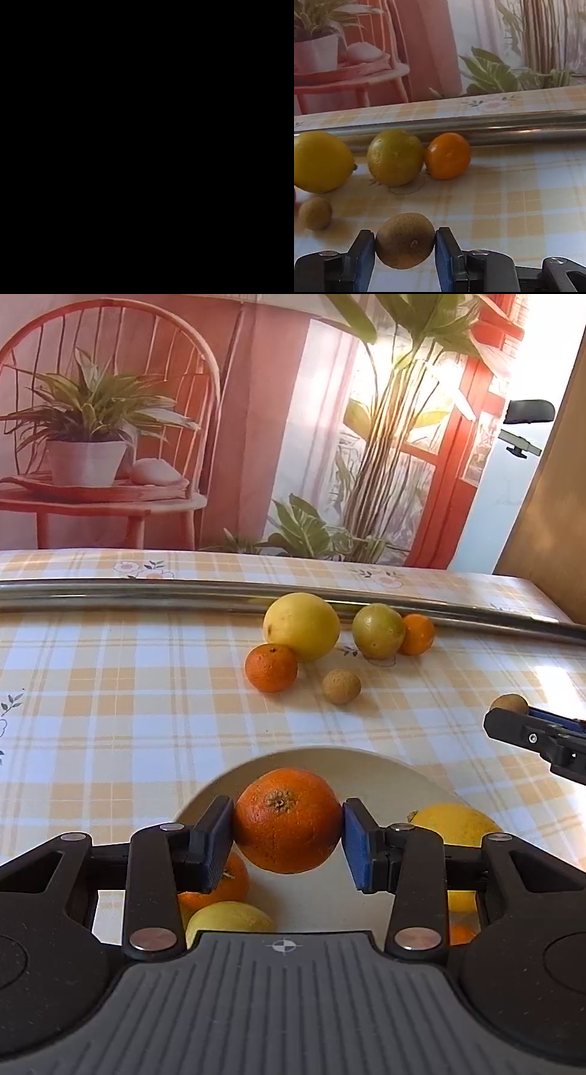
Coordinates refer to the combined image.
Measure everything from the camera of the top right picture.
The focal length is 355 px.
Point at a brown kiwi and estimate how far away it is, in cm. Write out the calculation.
Position in the image: (405, 240)
Edges: (405, 213), (405, 269)
Span in the image = 269 - 213 = 56 px
True span ≈ 2.4 cm
Distance = focal length · true span / span in the image = 355 · 2.4 / 56 = 15.2 cm
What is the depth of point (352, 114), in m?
0.485
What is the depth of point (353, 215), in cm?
27.8
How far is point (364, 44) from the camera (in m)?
0.762
